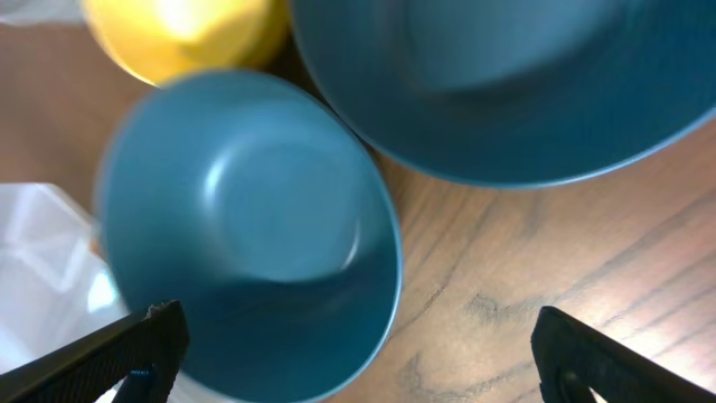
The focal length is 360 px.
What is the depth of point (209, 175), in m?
0.244
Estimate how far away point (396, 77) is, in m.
0.199
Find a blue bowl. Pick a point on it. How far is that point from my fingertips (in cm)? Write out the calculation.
Where the fingertips would meet: at (353, 333), depth ~ 9.5 cm
Blue bowl: at (247, 214), depth ~ 24.6 cm
Forward = object depth - fingertip depth = 24.6 - 9.5 = 15.1 cm
Right of the fingertips ~ -7.2 cm
Down from the fingertips ~ -2.5 cm
Total distance = sqrt(forward**2 + right**2 + down**2) = sqrt(15.1**2 + (-7.2)**2 + (-2.5)**2) = 16.9 cm
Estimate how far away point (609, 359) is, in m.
0.067
